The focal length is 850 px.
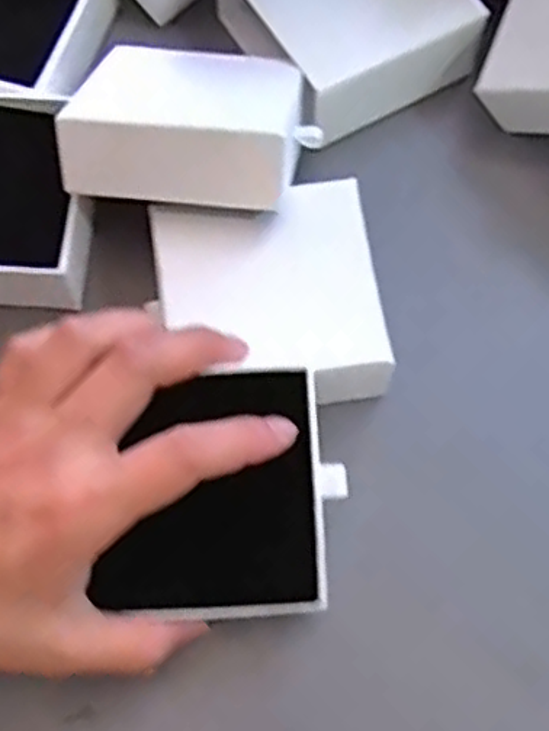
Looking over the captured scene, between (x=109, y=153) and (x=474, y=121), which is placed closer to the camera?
(x=109, y=153)

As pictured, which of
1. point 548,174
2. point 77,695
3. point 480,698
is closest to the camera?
point 77,695

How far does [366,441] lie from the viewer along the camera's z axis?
363mm

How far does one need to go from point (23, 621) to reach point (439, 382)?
0.647 feet

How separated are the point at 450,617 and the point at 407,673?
30mm

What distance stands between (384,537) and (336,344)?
0.09 m

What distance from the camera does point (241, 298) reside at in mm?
341

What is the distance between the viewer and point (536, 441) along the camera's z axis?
361 mm

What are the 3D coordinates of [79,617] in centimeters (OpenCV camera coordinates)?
(-6.4, 8.3, 27.2)

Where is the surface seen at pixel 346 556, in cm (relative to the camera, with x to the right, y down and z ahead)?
(3.1, 8.3, 35.9)

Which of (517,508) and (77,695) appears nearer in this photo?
(77,695)

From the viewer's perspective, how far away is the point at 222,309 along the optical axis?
340 millimetres

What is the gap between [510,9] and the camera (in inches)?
15.59

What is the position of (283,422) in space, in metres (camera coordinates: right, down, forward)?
(0.003, 0.020, 0.293)

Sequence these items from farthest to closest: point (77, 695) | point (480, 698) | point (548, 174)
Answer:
point (548, 174) → point (480, 698) → point (77, 695)

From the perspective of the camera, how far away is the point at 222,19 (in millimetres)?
444

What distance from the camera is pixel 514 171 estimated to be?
0.40 meters

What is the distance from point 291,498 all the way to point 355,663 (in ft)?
0.33

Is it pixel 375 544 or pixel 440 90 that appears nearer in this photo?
pixel 375 544

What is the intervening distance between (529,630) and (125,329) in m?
0.21

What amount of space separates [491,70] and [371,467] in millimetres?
184

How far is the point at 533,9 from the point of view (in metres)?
0.39

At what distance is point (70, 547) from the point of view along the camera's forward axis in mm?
258
